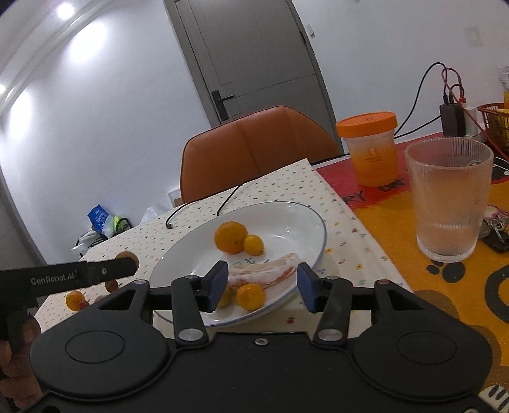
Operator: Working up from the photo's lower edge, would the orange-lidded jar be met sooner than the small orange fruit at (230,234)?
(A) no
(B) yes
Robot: A
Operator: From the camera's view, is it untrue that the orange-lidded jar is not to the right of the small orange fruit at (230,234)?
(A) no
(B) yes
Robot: B
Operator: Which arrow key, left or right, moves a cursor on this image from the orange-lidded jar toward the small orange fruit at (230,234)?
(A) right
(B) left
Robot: B
